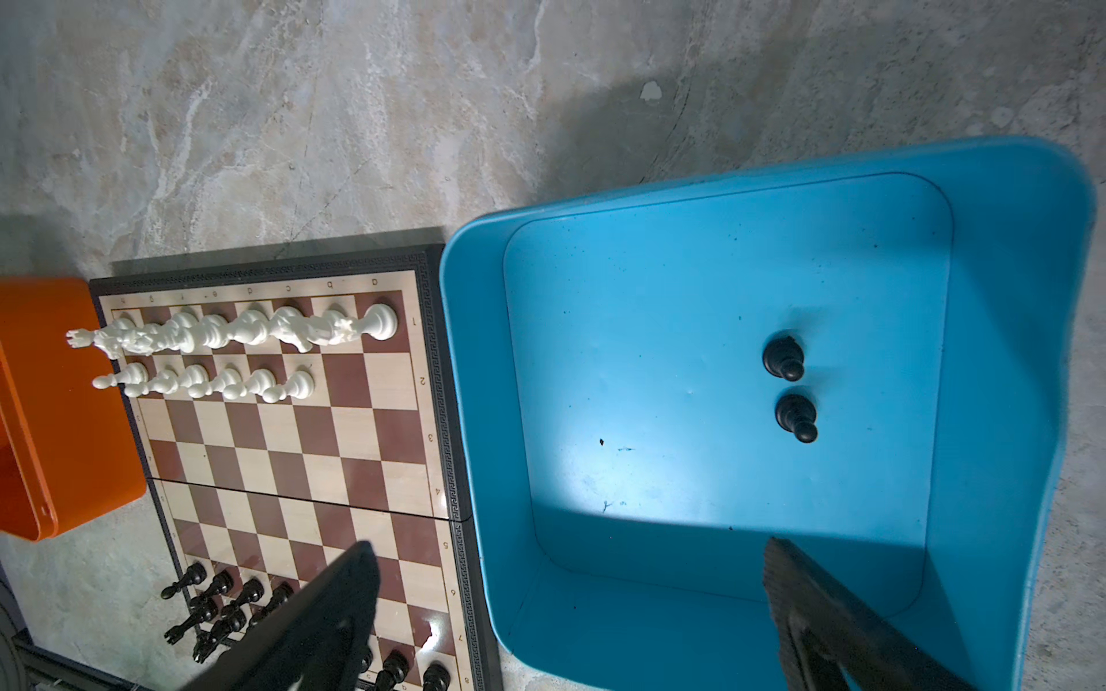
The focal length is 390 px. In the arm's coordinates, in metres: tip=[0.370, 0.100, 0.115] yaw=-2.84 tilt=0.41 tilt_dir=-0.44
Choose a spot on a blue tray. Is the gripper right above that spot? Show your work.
Blue tray: at (620, 300)
Going straight down, the gripper lands at: (628, 405)
Offset right in the picture ≈ -0.005 m
Offset up in the picture ≈ 0.049 m
Picture right, in the arm's axes = (cos(yaw), sin(yaw)) = (cos(-2.84), sin(-2.84)) = (-0.955, -0.297)
Picture up, in the arm's axes = (-sin(yaw), cos(yaw)) = (0.297, -0.955)
Move = offset right * picture right + offset up * picture up = -0.005 * (-0.955, -0.297) + 0.049 * (0.297, -0.955) = (0.019, -0.045) m
Target = tip + move = (0.370, 0.100) + (0.019, -0.045) = (0.389, 0.055) m
Length of the move = sqrt(0.019^2 + (-0.045)^2) = 0.049 m
Lined up (within 0.02 m)? 0.049 >= 0.02, so no
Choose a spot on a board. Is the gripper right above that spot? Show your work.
Board: at (290, 478)
Going straight down, the gripper lands at: (628, 405)
Offset right in the picture ≈ -0.221 m
Offset up in the picture ≈ -0.068 m
Picture right, in the arm's axes = (cos(yaw), sin(yaw)) = (cos(-2.84), sin(-2.84)) = (-0.955, -0.297)
Picture up, in the arm's axes = (-sin(yaw), cos(yaw)) = (0.297, -0.955)
Move = offset right * picture right + offset up * picture up = -0.221 * (-0.955, -0.297) + (-0.068) * (0.297, -0.955) = (0.191, 0.131) m
Target = tip + move = (0.370, 0.100) + (0.191, 0.131) = (0.561, 0.231) m
Length of the move = sqrt(0.191^2 + 0.131^2) = 0.232 m
Lined up (within 0.02 m)? 0.232 >= 0.02, so no
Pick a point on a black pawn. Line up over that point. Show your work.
Black pawn: at (193, 577)
Going straight down, the gripper lands at: (628, 405)
Offset right in the picture ≈ -0.335 m
Offset up in the picture ≈ -0.164 m
Picture right, in the arm's axes = (cos(yaw), sin(yaw)) = (cos(-2.84), sin(-2.84)) = (-0.955, -0.297)
Picture up, in the arm's axes = (-sin(yaw), cos(yaw)) = (0.297, -0.955)
Move = offset right * picture right + offset up * picture up = -0.335 * (-0.955, -0.297) + (-0.164) * (0.297, -0.955) = (0.271, 0.256) m
Target = tip + move = (0.370, 0.100) + (0.271, 0.256) = (0.641, 0.356) m
Length of the move = sqrt(0.271^2 + 0.256^2) = 0.373 m
Lined up before moving (within 0.02 m)? 0.373 >= 0.02, so no
